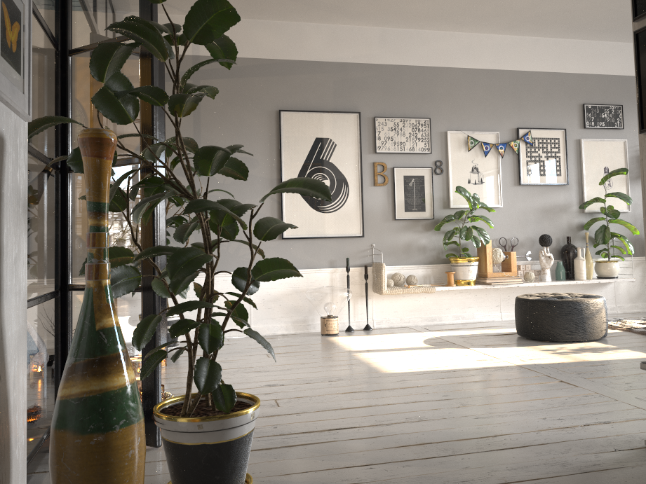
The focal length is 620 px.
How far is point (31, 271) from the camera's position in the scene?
2.39 metres

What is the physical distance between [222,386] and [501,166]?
503 centimetres

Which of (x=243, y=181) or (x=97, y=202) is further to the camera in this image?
(x=243, y=181)

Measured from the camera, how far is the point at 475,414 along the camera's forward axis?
9.82 feet

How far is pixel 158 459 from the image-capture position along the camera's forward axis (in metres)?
2.52

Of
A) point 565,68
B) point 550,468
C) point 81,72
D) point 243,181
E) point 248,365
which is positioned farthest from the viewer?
point 565,68

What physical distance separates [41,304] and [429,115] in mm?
4572

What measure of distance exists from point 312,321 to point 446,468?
12.1ft

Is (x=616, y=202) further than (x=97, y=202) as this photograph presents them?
Yes

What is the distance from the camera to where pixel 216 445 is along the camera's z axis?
2.02 metres

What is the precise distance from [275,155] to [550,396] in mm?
3495

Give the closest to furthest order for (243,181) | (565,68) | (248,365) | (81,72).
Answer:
(81,72)
(248,365)
(243,181)
(565,68)

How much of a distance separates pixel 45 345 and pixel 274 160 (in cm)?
352

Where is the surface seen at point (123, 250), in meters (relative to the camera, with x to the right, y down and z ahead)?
(-0.74, 0.03, 2.32)

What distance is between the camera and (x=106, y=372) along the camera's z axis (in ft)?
4.78

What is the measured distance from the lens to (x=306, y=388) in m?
3.64

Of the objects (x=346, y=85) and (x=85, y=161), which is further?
(x=346, y=85)

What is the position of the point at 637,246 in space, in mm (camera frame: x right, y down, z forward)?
(3466, 46, 6769)

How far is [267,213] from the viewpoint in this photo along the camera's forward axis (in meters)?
5.87

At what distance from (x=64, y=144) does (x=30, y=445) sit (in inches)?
52.7

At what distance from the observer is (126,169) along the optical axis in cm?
272

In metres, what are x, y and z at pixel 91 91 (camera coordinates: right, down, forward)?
(-1.06, -0.69, 2.84)

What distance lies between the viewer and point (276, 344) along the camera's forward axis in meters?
5.24
